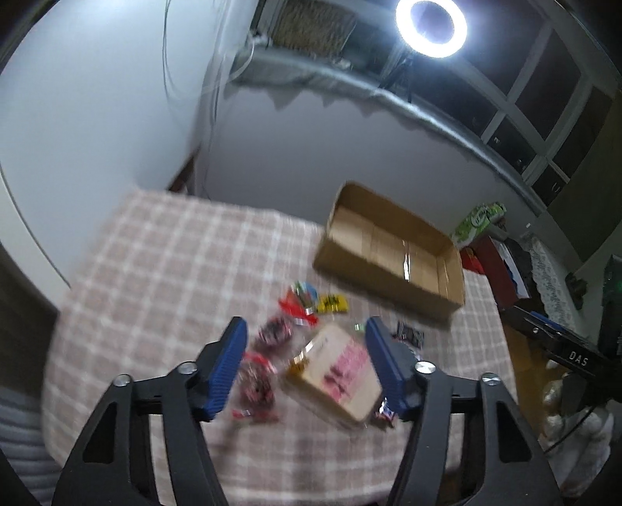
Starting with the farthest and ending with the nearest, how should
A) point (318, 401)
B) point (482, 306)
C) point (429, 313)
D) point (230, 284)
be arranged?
1. point (482, 306)
2. point (429, 313)
3. point (230, 284)
4. point (318, 401)

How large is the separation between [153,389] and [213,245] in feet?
0.905

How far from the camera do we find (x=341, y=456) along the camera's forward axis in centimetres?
20.0

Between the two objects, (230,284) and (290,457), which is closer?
(290,457)

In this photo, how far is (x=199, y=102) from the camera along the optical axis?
51.7cm

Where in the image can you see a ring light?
[429, 23]

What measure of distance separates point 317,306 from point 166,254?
21.6 centimetres

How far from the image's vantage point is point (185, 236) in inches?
12.21

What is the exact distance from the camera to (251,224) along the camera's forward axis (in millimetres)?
359

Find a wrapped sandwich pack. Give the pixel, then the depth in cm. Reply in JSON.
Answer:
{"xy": [336, 369], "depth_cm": 23.1}

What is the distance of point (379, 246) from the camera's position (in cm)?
41.9

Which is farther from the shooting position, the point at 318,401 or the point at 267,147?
the point at 267,147

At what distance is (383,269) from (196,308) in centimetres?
23.9

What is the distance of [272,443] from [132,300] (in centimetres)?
23.1

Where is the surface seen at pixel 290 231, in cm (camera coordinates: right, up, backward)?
(-2.6, 4.2, -37.7)

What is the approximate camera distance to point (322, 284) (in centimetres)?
33.8

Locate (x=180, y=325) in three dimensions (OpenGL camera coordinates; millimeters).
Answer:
(-145, -77, -241)

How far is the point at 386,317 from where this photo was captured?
33.8 cm

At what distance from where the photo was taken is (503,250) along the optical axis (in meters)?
0.801
